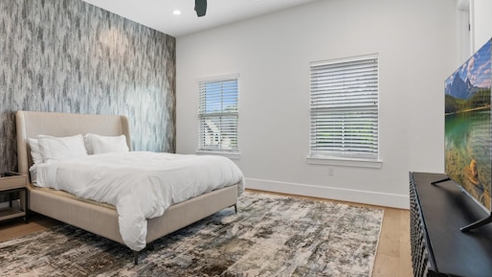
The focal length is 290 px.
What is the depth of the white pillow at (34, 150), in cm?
356.2
